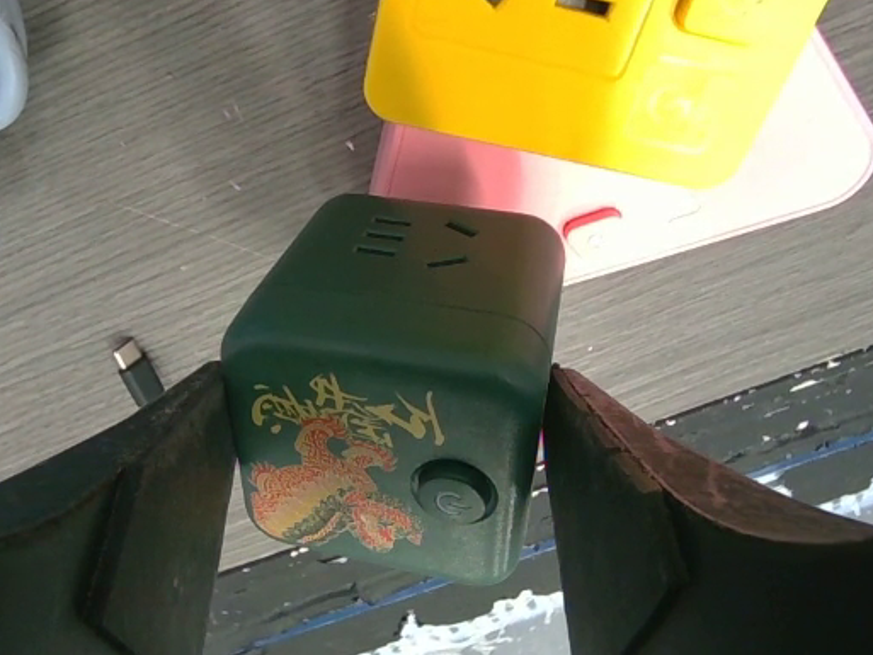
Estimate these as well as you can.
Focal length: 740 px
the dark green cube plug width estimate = 5.3 cm
